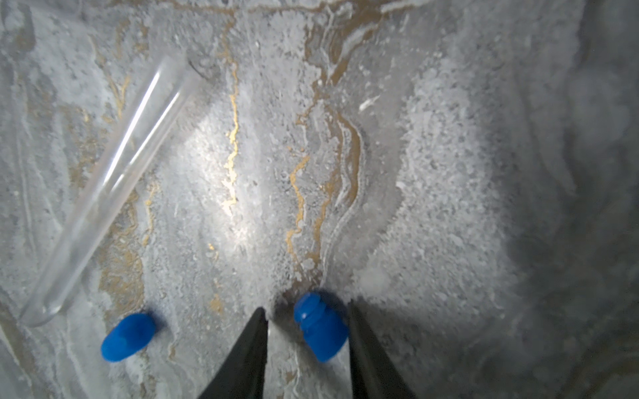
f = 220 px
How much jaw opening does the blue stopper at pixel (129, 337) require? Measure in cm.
1.5 cm

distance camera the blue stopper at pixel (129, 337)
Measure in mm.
103 mm

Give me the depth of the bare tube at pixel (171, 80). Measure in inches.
3.6 in

